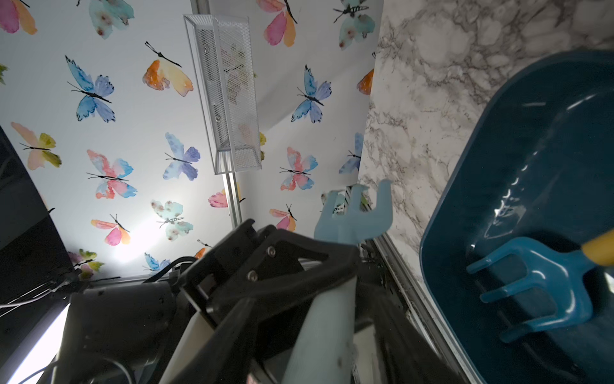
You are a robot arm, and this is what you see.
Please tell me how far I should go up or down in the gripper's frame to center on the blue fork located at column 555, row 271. The up/down move of the end effector in its own frame that lines it up with the blue fork located at column 555, row 271 is 1.9 inches down.
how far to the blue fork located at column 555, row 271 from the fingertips From the fingertips, the distance to the blue fork located at column 555, row 271 comes to 8.7 inches.
